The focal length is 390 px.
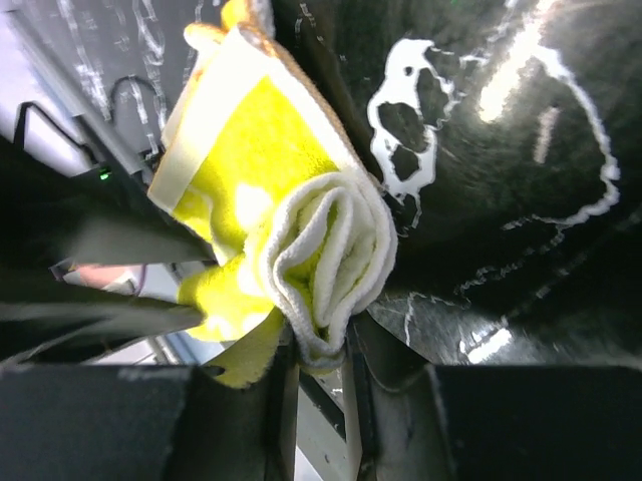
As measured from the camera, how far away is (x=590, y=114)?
69mm

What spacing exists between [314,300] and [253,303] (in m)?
0.044

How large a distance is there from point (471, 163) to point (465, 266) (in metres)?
0.030

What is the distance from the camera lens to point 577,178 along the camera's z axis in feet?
0.248

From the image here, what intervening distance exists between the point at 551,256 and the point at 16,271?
0.172 meters

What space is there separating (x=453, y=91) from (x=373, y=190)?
3.7 cm

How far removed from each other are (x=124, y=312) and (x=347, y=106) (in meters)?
0.120

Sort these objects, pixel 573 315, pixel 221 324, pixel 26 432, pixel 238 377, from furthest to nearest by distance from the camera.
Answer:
pixel 221 324, pixel 573 315, pixel 238 377, pixel 26 432

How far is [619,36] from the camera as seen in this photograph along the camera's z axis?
61 mm

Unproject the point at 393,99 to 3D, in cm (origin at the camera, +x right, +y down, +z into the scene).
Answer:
(1.8, -3.7, 10.0)

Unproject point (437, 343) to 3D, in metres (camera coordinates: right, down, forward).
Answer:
(0.039, 0.034, 0.135)

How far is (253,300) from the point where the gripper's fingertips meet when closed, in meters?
0.027

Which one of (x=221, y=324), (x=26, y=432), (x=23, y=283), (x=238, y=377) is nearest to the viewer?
(x=26, y=432)

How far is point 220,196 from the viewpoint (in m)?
0.162

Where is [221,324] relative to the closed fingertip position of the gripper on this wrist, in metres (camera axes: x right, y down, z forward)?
(-0.045, 0.016, 0.027)

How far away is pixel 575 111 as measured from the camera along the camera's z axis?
0.071 meters

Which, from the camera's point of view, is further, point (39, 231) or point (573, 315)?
point (39, 231)

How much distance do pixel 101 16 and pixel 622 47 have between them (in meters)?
0.273

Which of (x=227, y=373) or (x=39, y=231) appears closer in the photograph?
(x=227, y=373)

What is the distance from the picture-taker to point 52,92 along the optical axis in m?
0.503

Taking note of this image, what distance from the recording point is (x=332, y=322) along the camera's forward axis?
0.395ft

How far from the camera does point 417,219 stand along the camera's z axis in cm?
11.4

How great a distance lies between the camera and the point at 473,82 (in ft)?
0.270

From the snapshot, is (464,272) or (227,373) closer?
(227,373)

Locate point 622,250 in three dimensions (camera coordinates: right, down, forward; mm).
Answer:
(58, 1, 76)

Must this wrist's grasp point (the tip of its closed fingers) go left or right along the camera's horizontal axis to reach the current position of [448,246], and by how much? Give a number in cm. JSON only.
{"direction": "right", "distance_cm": 3.6}

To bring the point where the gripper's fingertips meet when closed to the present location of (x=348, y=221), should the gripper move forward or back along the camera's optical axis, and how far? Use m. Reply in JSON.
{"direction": "back", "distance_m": 0.034}
